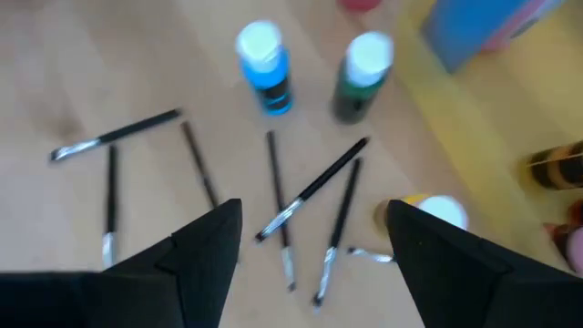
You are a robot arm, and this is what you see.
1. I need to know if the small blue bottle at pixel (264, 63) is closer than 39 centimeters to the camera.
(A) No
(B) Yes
B
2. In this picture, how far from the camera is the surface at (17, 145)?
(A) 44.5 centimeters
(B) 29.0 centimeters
B
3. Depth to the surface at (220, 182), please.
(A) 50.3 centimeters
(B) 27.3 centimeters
B
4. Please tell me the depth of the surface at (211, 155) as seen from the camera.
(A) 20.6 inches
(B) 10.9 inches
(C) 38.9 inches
B
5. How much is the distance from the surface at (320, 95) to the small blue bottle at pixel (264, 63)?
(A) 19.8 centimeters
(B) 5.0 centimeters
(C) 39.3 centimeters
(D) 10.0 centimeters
D
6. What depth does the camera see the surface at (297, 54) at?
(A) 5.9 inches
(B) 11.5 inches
B
